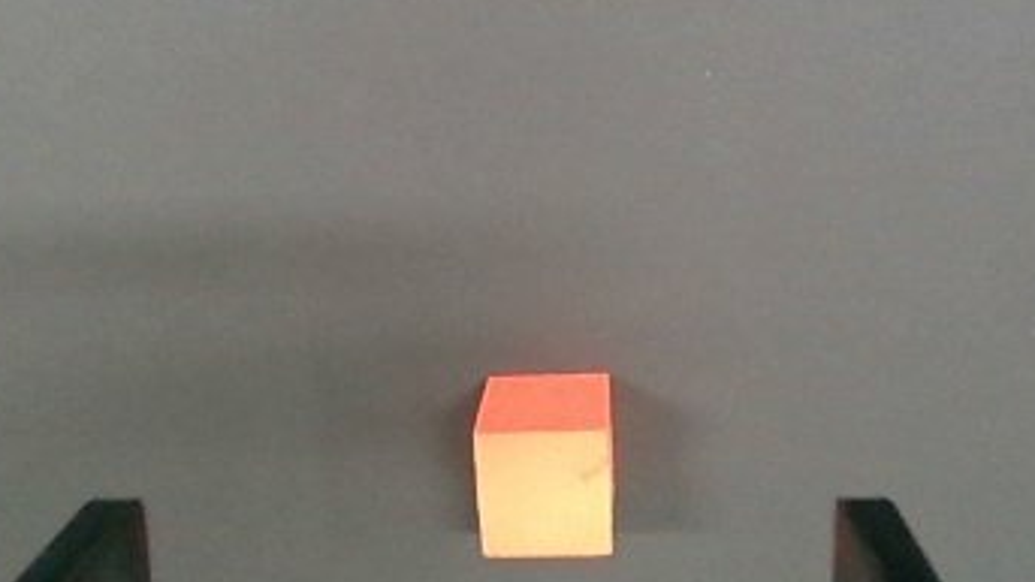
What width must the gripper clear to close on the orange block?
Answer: 0.063 m.
